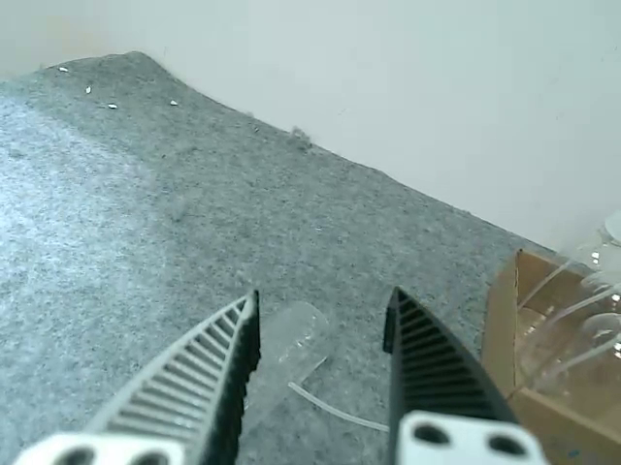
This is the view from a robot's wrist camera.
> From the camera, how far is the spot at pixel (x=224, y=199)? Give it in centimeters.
around 41.8 centimeters
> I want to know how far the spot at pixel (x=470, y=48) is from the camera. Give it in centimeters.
around 42.2 centimeters
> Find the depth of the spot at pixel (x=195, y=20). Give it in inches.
around 20.9 inches
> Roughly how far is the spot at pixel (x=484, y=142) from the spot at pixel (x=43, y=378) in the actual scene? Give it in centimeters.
around 43.5 centimeters
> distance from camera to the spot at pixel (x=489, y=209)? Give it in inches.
around 19.5 inches
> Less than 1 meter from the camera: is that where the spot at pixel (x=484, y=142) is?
yes
